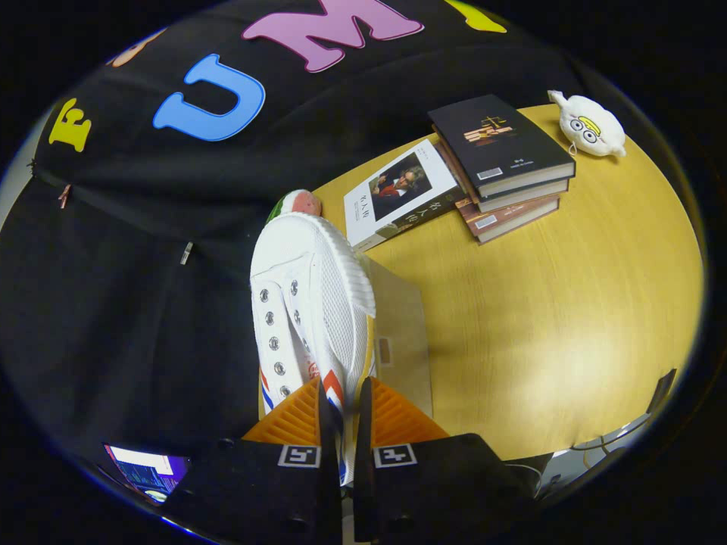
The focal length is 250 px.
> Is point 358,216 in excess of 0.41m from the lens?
Yes.
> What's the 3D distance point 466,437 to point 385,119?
0.789m.
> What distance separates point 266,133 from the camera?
0.605m.
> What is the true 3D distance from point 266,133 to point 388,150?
0.387m.
